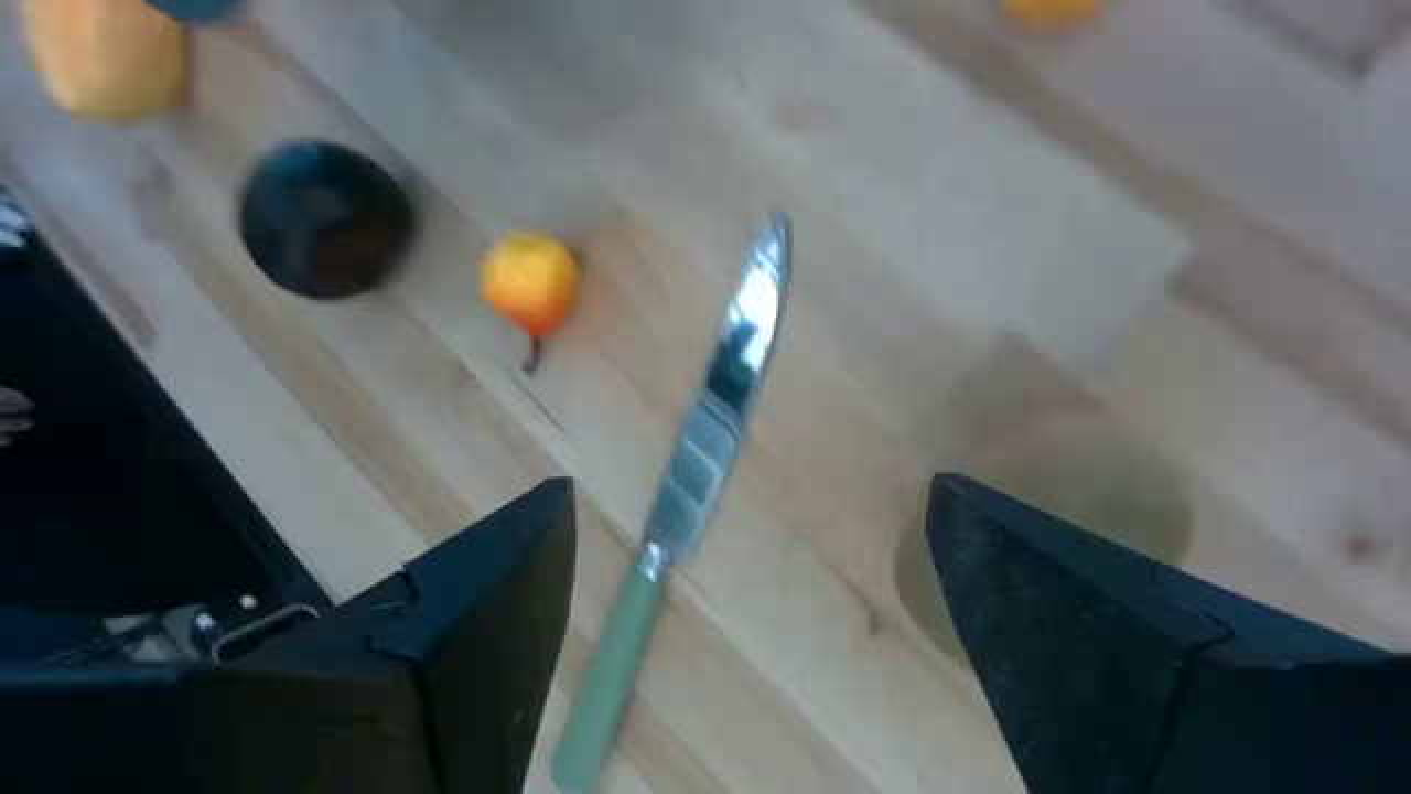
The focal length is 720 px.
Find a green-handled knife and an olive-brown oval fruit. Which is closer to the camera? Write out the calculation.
Green-handled knife: at (686, 477), depth ~ 24.1 cm
Olive-brown oval fruit: at (1107, 477), depth ~ 18.9 cm
Compare the depths: 18.9 < 24.1
Closer: olive-brown oval fruit
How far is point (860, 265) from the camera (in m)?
0.210
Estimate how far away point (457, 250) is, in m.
0.273
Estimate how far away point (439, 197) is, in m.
0.274
